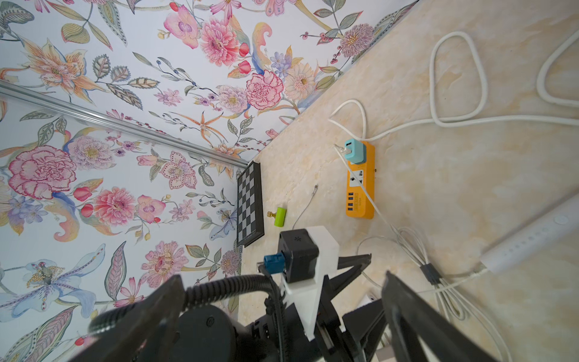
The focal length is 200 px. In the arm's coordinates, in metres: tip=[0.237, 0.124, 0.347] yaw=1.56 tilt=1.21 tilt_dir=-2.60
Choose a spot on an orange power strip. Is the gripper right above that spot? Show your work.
Orange power strip: pixel (359, 206)
Where the gripper would land: (489, 286)
Offset right in the image ≈ -0.151 m
Offset up in the image ≈ 0.135 m
Image right, in the arm's axes = (cos(yaw), sin(yaw)) = (cos(1.56), sin(1.56)) = (0.011, 1.000)
Image up, in the arm's axes = (-sin(yaw), cos(yaw)) = (-1.000, 0.011)
Move = offset right × image right + offset up × image up = -0.151 × (0.011, 1.000) + 0.135 × (-1.000, 0.011) = (-0.137, -0.150) m
New position = tip + move = (0.237, 0.124) + (-0.137, -0.150) = (0.100, -0.026) m
Length of the move = √((-0.137)² + (-0.150)²) = 0.203 m
Lined up (within 0.02 m)? 0.203 ≥ 0.02, so no
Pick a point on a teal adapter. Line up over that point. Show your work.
Teal adapter: pixel (356, 156)
Where the gripper would land: (489, 286)
Offset right in the image ≈ -0.117 m
Offset up in the image ≈ 0.221 m
Image right, in the arm's axes = (cos(yaw), sin(yaw)) = (cos(1.56), sin(1.56)) = (0.011, 1.000)
Image up, in the arm's axes = (-sin(yaw), cos(yaw)) = (-1.000, 0.011)
Move = offset right × image right + offset up × image up = -0.117 × (0.011, 1.000) + 0.221 × (-1.000, 0.011) = (-0.222, -0.115) m
New position = tip + move = (0.237, 0.124) + (-0.222, -0.115) = (0.015, 0.009) m
Length of the move = √((-0.222)² + (-0.115)²) = 0.250 m
Lined up to begin with (within 0.02 m)? 0.250 ≥ 0.02, so no
